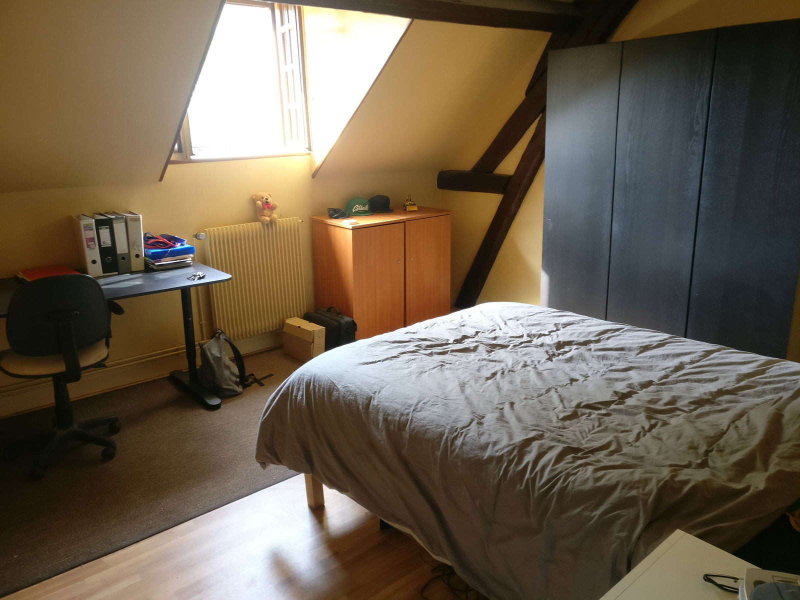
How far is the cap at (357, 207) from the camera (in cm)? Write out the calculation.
Opposite edges: (344, 209), (371, 209)
True size ≈ 20.2 cm
Apparent size = 371 − 344 = 27 px
Focal length ≈ 650 px
Depth = focal length × true size / apparent size = 650 × 20.2 / 27 = 486.3 cm
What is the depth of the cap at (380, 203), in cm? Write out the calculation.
Opposite edges: (369, 203), (390, 203)
True size ≈ 16.7 cm
Apparent size = 390 − 369 = 21 px
Depth = focal length × true size / apparent size = 650 × 16.7 / 21 = 516.9 cm
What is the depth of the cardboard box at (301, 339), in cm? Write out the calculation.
Opposite edges: (304, 319), (304, 361)
True size ≈ 29.9 cm
Apparent size = 361 − 319 = 42 px
Depth = focal length × true size / apparent size = 650 × 29.9 / 42 = 462.7 cm
